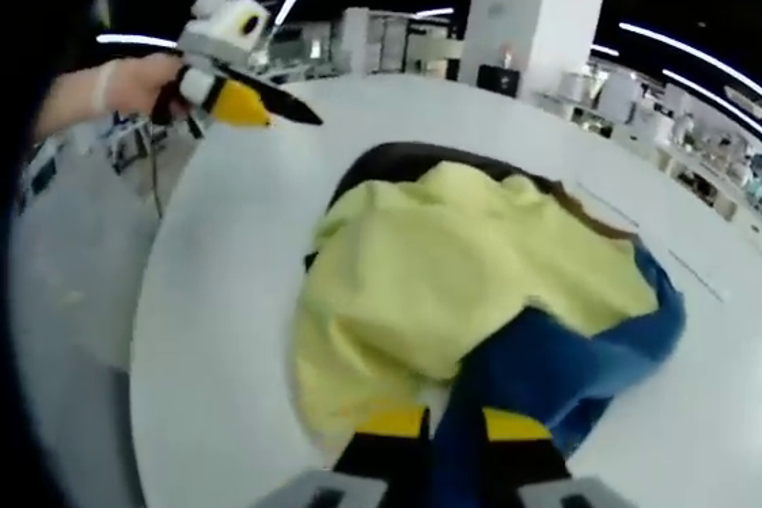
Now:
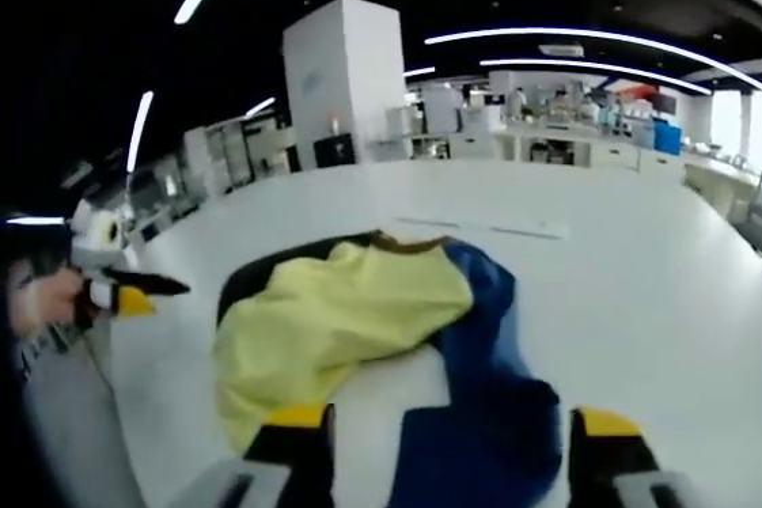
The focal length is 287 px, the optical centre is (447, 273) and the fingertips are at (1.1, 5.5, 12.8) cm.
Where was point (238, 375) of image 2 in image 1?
[356, 299]
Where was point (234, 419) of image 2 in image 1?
[318, 363]
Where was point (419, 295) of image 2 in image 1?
[597, 284]
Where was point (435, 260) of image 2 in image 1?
[622, 255]
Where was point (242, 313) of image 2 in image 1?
[381, 201]
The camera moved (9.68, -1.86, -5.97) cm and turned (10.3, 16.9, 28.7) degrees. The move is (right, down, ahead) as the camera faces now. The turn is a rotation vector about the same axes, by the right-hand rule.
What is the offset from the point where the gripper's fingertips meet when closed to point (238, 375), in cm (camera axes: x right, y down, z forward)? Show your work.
Same point in image 1: (356, 299)
Lens distortion: too large to triangulate
Depth: about 15.8 cm
Right of the camera: about -15.2 cm
Down from the camera: about 7.4 cm
From the fingertips = (right, down, depth) - fingertips = (-15.2, 7.4, 15.8) - (1.1, 5.5, 12.8) = (-16.3, 1.9, 3.0) cm
Between the fingers? no
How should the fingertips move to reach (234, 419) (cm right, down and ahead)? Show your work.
Same point in image 1: (318, 363)
Lens distortion: too large to triangulate
Depth: about 14.3 cm
Right of the camera: about -15.3 cm
Down from the camera: about 10.4 cm
From the fingertips = (right, down, depth) - fingertips = (-15.3, 10.4, 14.3) - (1.1, 5.5, 12.8) = (-16.4, 4.9, 1.5) cm
Between the fingers? no
